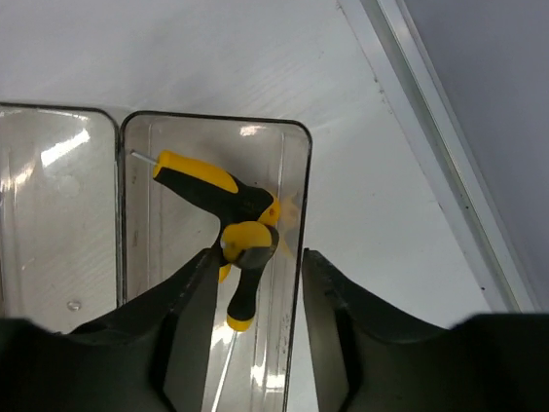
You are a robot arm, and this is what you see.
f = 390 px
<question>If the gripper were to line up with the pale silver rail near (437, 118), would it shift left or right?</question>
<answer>Looks like right.</answer>
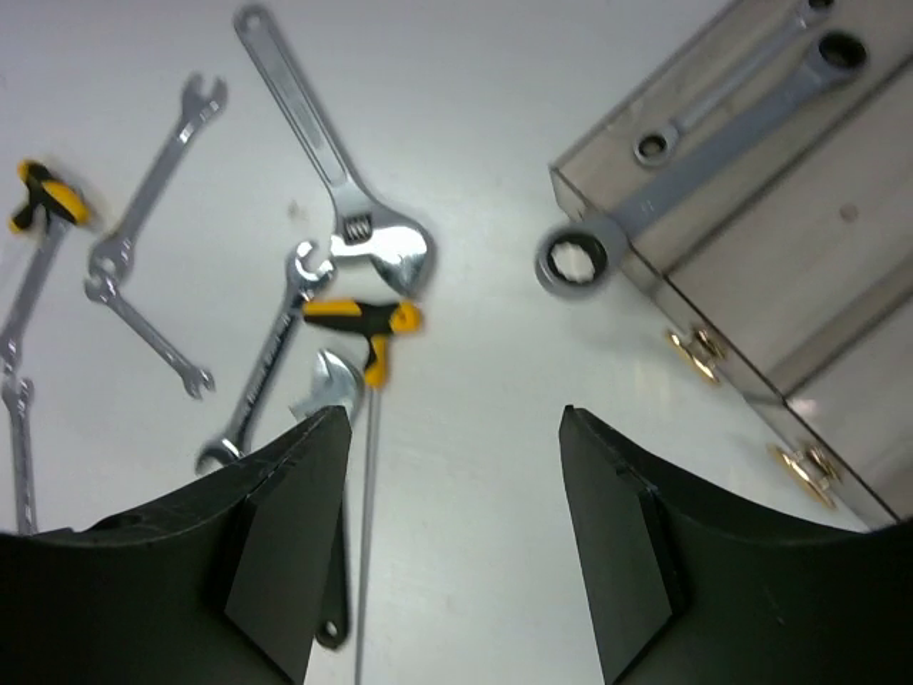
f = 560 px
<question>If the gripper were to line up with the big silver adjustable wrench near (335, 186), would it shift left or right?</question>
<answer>Looks like left.</answer>
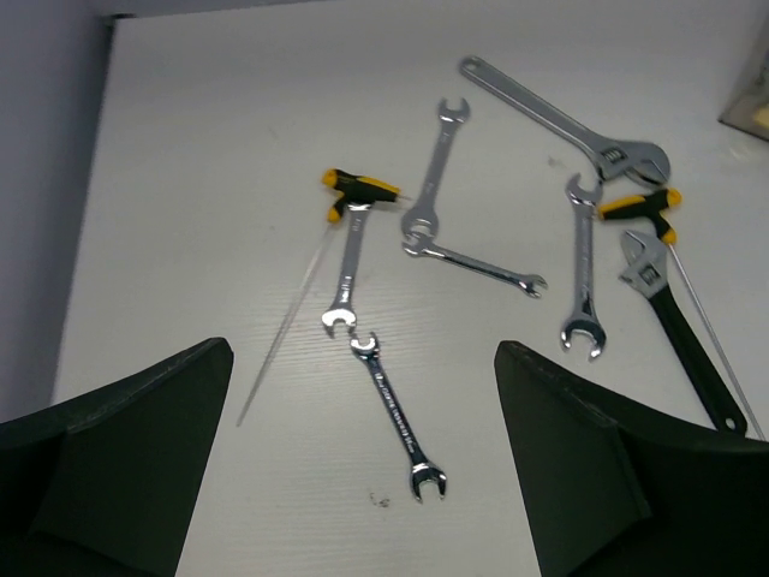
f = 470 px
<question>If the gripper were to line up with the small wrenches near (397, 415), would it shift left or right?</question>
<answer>Looks like right.</answer>
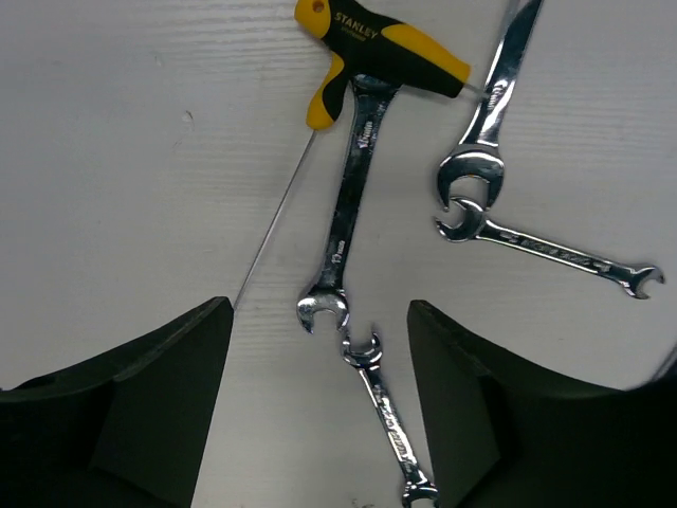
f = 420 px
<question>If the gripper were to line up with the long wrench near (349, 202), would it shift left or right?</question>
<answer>Looks like right.</answer>
